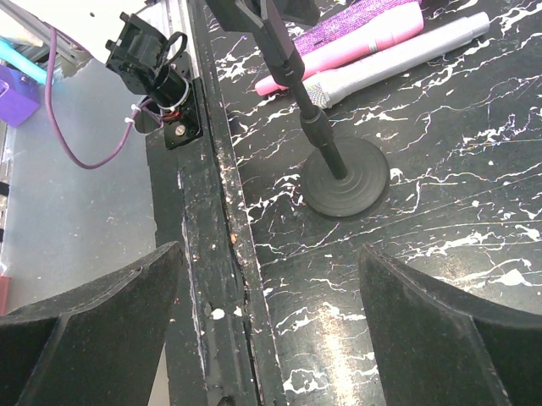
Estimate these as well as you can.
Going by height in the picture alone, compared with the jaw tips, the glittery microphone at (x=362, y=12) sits higher.
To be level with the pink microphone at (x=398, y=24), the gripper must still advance 35.7 centimetres.
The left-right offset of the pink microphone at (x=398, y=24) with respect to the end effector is 15.9 centimetres right.
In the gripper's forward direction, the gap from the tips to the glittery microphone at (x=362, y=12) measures 40.2 centimetres.
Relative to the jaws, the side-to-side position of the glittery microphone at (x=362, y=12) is 12.2 centimetres right.
